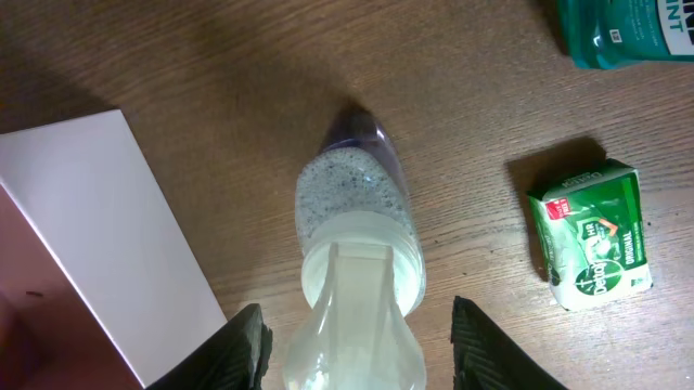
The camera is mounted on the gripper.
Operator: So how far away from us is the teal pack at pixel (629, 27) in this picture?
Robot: Somewhere near 5.7 inches.
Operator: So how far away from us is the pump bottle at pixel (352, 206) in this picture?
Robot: Somewhere near 5.0 inches.
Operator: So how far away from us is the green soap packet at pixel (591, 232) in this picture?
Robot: Somewhere near 8.0 inches.
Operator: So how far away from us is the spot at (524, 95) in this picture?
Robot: Somewhere near 8.2 inches.
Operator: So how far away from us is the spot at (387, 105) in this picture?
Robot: Somewhere near 8.5 inches.
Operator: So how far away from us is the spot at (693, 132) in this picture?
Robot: Somewhere near 8.2 inches.
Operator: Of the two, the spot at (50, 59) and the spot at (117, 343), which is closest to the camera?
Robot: The spot at (117, 343) is nearer the lens.
